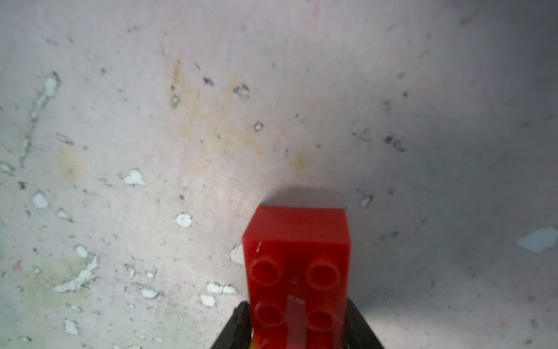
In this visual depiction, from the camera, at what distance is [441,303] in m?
0.083

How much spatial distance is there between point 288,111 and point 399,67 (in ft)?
0.111

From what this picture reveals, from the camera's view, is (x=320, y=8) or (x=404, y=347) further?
(x=404, y=347)

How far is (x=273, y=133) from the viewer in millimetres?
74

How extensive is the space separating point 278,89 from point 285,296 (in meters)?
0.061

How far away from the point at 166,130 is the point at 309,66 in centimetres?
5.3

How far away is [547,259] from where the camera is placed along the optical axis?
71 millimetres

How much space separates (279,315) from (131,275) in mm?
80

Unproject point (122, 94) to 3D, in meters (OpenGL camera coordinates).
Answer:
(-0.053, 0.025, -0.079)

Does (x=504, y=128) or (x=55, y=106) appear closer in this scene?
(x=504, y=128)

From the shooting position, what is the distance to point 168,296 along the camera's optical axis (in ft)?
0.350

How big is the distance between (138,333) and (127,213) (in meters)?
0.071

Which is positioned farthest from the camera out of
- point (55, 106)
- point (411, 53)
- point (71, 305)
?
point (71, 305)

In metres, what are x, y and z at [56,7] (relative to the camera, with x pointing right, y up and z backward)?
(-0.069, 0.048, -0.074)

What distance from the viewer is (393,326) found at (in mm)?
90

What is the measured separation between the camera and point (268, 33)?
0.065 metres

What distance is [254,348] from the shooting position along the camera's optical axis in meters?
0.081

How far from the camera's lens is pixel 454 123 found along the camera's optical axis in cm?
6.3

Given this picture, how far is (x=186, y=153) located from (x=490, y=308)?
0.428ft

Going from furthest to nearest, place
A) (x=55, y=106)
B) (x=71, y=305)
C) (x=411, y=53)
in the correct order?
(x=71, y=305)
(x=55, y=106)
(x=411, y=53)

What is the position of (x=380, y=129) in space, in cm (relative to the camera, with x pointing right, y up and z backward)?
(3.2, 1.3, -6.8)

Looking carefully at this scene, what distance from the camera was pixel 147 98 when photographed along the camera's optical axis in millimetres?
78

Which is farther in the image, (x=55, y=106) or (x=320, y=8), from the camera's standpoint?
(x=55, y=106)
